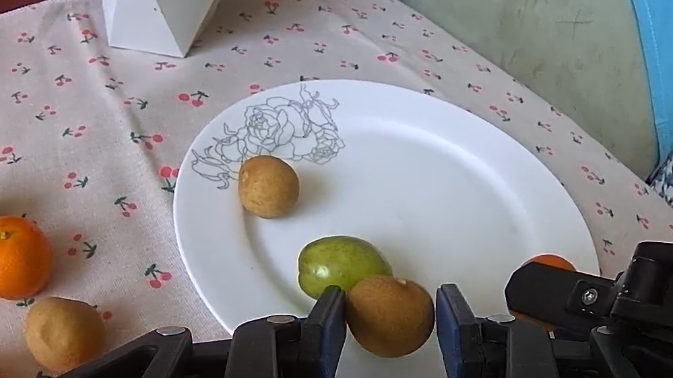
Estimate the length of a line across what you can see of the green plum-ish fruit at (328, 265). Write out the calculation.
Actual size ≈ 3.2 cm
Endpoints: (298, 273), (381, 253)
Size in the image = √((381 − 298)² + (273 − 253)²) = 85 px
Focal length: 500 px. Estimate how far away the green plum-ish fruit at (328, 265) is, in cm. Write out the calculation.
Depth = focal length × actual size / size in the image = 500 × 3.2 / 85 = 18.8 cm
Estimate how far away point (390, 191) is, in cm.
25.5
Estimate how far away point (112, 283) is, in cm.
17.2
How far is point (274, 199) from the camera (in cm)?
20.3
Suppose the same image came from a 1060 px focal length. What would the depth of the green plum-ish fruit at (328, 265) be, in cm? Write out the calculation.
Depth = focal length × actual size / size in the image = 1060 × 3.2 / 85 = 39.9 cm
